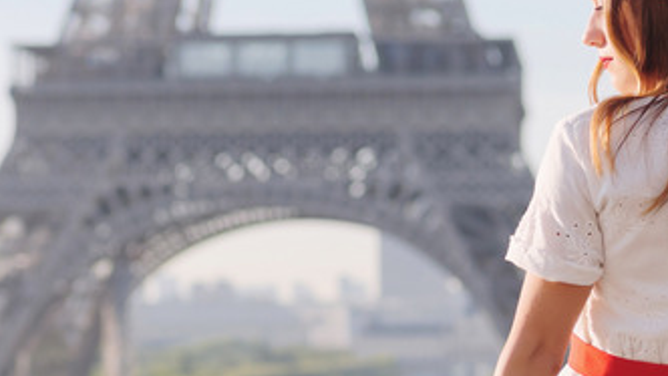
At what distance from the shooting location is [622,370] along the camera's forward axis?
3114 millimetres

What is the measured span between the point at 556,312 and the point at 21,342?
26316 mm

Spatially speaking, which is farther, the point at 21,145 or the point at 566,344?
the point at 21,145

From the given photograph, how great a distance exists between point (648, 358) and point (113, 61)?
26.1 metres

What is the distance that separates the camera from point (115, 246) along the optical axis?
28.4 m

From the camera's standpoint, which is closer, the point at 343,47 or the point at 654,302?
the point at 654,302

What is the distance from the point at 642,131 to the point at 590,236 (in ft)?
0.66

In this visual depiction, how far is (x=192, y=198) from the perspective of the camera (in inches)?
1116

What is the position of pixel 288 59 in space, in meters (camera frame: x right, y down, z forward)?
(-0.74, -2.11, 28.65)

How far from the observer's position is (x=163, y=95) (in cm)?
2855

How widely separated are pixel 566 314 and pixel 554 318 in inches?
0.9

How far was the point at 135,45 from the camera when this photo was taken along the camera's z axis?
1131 inches

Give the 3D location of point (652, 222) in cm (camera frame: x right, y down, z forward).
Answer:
(54, 6, 297)

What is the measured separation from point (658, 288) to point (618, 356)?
15 centimetres

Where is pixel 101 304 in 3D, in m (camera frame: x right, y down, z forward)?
(-4.61, 2.31, 35.02)

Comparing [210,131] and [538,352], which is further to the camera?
[210,131]

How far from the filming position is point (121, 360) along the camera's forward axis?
116ft

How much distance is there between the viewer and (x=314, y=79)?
28.3m

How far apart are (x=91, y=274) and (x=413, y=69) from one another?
930 centimetres

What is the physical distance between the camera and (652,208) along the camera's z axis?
2949 millimetres

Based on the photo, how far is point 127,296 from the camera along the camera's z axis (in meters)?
33.7
